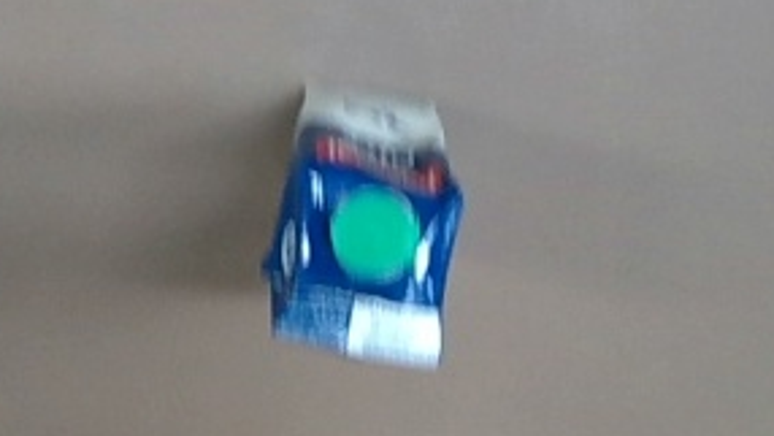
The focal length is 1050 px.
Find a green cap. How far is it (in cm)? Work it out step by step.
Position in the image: (374, 226)
Opposite edges: (376, 188), (376, 282)
Size in the image = 282 - 188 = 94 px
Physical size ≈ 3.8 cm
Depth = focal length × physical size / size in the image = 1050 × 3.8 / 94 = 42.4 cm
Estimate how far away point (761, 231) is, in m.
0.61
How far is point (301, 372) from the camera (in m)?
0.63
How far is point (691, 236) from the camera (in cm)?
61.4
